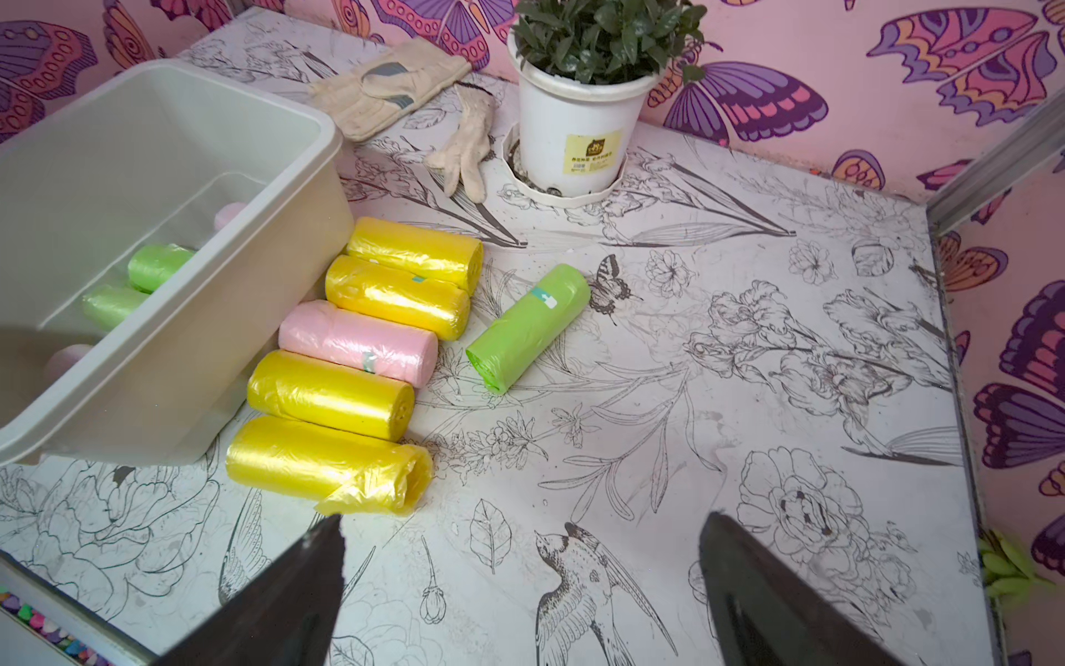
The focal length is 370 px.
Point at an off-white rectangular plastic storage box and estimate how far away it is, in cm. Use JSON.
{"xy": [123, 172], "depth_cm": 33.9}
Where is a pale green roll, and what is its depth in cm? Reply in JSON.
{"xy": [108, 303], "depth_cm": 32.3}
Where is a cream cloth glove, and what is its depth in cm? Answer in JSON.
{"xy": [467, 146], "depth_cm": 47.0}
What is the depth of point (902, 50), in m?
0.42
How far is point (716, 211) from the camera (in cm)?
47.7
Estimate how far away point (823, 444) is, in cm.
34.5
